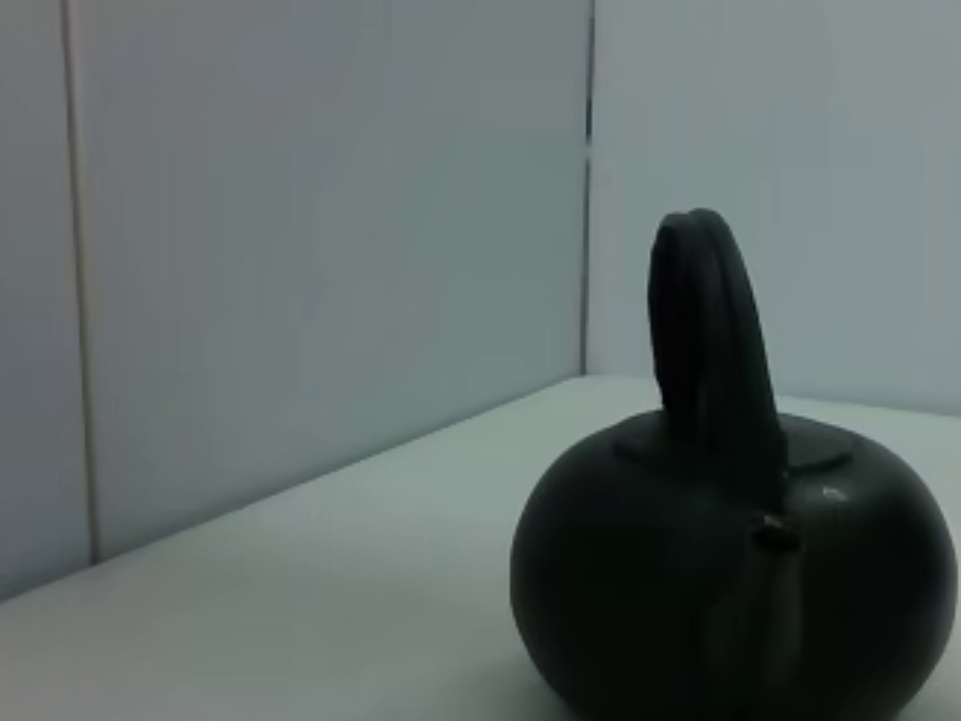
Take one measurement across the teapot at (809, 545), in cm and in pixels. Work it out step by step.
Physical size ≈ 11.9 cm
Opposite edges: (587, 438), (951, 614)
Size in the image = √((951 - 587)² + (614 - 438)²) = 404 px
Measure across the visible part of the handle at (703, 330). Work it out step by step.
Physical size ≈ 8.5 cm
Opposite edges: (677, 214), (741, 500)
Size in the image = √((741 - 677)² + (500 - 214)²) = 293 px
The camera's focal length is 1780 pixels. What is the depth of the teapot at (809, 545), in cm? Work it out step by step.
Distance = focal length · physical size / size in the image = 1780 · 11.9 / 404 = 52.4 cm
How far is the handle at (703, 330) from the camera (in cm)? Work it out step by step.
Distance = focal length · physical size / size in the image = 1780 · 8.5 / 293 = 51.6 cm
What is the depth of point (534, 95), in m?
0.942
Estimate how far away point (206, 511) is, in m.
0.767
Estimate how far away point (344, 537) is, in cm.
74.2
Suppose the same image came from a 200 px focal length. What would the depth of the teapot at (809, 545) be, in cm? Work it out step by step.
Distance = focal length · physical size / size in the image = 200 · 11.9 / 404 = 5.9 cm
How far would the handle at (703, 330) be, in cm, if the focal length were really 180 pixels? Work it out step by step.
Distance = focal length · physical size / size in the image = 180 · 8.5 / 293 = 5.2 cm
